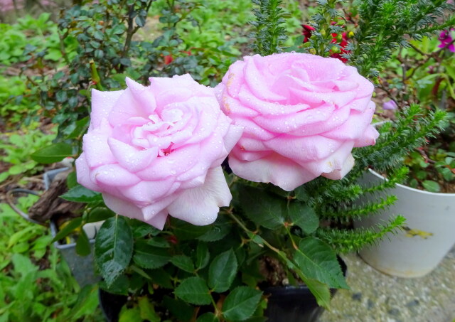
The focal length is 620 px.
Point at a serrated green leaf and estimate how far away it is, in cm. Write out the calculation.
Location: (113, 248)
Endpoints: (108, 286), (118, 215)
Size in pixels = sqrt((118 - 108)^2 + (286 - 215)^2) = 72 px
Physical size: about 5.6 cm
Depth = focal length * physical size / size in pixels = 620 * 5.6 / 72 = 48.2 cm
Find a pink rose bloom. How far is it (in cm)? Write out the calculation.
Location: (158, 151)
Endpoints: (89, 127), (222, 173)
Size in pixels = sqrt((222 - 89)^2 + (173 - 127)^2) = 141 px
Physical size: about 9.1 cm
Depth = focal length * physical size / size in pixels = 620 * 9.1 / 141 = 40.0 cm
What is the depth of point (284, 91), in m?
0.428
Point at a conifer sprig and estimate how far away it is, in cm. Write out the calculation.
Location: (358, 235)
Endpoints: (318, 237), (401, 226)
Size in pixels = sqrt((401 - 318)^2 + (237 - 226)^2) = 84 px
Physical size: about 7.3 cm
Depth = focal length * physical size / size in pixels = 620 * 7.3 / 84 = 53.9 cm
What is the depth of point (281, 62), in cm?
44.5
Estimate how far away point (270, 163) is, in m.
0.427
